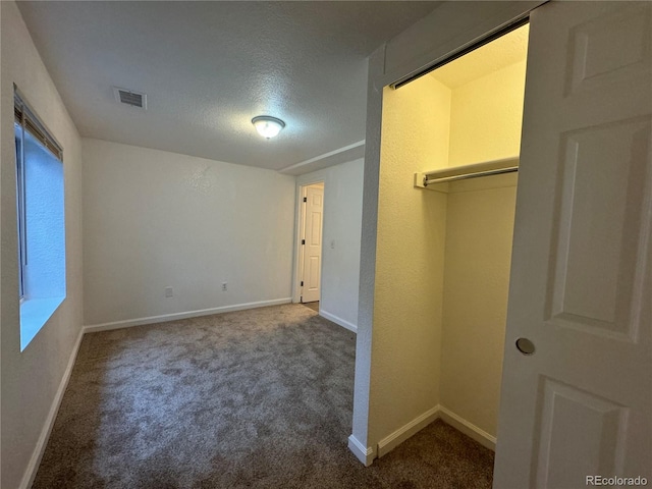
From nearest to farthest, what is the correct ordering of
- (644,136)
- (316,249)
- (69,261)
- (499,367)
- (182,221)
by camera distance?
(644,136), (499,367), (69,261), (182,221), (316,249)

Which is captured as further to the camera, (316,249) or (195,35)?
(316,249)

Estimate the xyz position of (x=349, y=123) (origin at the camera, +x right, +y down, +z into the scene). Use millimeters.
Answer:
(222, -1120, 2545)

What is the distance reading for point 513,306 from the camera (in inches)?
40.1

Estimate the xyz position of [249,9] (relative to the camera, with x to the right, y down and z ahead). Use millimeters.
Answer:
(-354, -1081, 1263)

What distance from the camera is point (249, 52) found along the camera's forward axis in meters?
1.56

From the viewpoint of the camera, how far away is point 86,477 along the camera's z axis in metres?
1.43

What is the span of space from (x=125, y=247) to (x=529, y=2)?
415cm

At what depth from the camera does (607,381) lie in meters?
0.82

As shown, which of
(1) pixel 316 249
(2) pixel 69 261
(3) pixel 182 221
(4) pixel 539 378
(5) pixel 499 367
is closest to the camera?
(4) pixel 539 378

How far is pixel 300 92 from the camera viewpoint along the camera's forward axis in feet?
6.52

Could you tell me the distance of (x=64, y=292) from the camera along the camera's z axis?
7.49ft

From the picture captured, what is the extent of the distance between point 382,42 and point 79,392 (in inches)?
127

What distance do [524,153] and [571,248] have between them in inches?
14.3

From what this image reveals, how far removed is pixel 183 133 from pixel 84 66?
1187 millimetres

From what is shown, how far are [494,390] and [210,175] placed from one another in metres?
4.00

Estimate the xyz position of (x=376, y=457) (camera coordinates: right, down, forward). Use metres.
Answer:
(0.29, 1.24, 1.60)

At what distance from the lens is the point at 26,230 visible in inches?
77.8

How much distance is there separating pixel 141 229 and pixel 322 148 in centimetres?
253

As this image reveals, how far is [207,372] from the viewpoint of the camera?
249 centimetres

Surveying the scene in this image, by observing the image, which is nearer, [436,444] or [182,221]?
[436,444]

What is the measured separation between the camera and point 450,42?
3.99 feet

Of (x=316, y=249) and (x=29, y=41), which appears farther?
(x=316, y=249)
